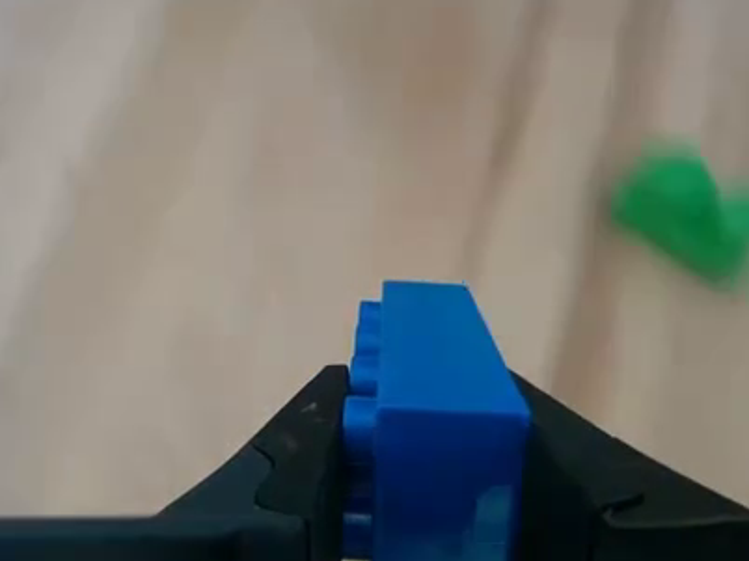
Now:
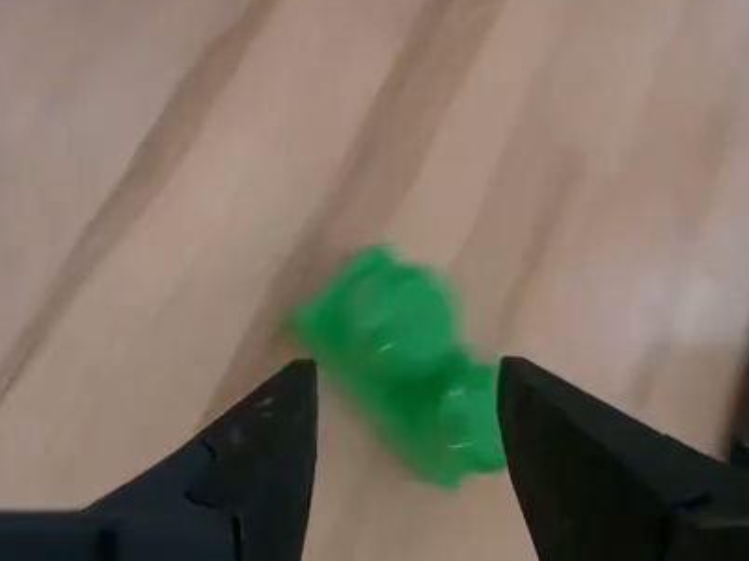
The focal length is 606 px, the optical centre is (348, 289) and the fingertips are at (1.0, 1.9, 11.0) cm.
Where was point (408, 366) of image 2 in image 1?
[682, 210]
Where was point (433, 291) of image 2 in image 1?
[693, 166]
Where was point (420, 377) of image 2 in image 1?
[695, 216]
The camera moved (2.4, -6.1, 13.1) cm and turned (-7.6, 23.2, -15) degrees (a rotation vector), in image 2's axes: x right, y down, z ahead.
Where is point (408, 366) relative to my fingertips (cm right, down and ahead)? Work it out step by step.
Same point in image 1: (682, 210)
Lens distortion: small
With the camera's turn undone = (682, 210) rotated by (7.6, -23.2, 15) degrees = (431, 192)
Shift in y = 192 - 366 = -174 px
Pixels from centre = 192 - 289 = -97 px
Depth = (focal length · move down - pixels from centre · move ahead) / shift = (606 · (-6.1) - (-97) · 13.1) / (-174) = (-3696.6 - (-1270.7)) / (-174) = -2425.9 / (-174) = 13.9 cm
Right of the camera = (x - centre x) · depth / focal length = (408 - 348) · 13.9 / 606 = 1.4 cm
Down from the camera = (y - centre y) · depth / focal length = (366 - 289) · 13.9 / 606 = 1.8 cm
From the fingertips = (right, down, depth) - fingertips = (1.4, 1.8, 13.9) - (1.0, 1.9, 11.0) = (0.4, -0.1, 2.9) cm
Between the fingers? no
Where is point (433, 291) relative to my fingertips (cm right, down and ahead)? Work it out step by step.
Same point in image 1: (693, 166)
Lens distortion: small
With the camera's turn undone = (693, 166) rotated by (7.6, -23.2, 15) degrees = (450, 157)
Shift in y = 157 - 291 = -134 px
Pixels from centre = 157 - 289 = -132 px
Depth = (focal length · move down - pixels from centre · move ahead) / shift = (606 · (-6.1) - (-132) · 13.1) / (-134) = (-3696.6 - (-1729.2)) / (-134) = -1967.4 / (-134) = 14.7 cm
Right of the camera = (x - centre x) · depth / focal length = (433 - 348) · 14.7 / 606 = 2.1 cm
Down from the camera = (y - centre y) · depth / focal length = (291 - 289) · 14.7 / 606 = 0.0 cm
From the fingertips = (right, down, depth) - fingertips = (2.1, 0.0, 14.7) - (1.0, 1.9, 11.0) = (1.1, -1.9, 3.7) cm
Between the fingers? no
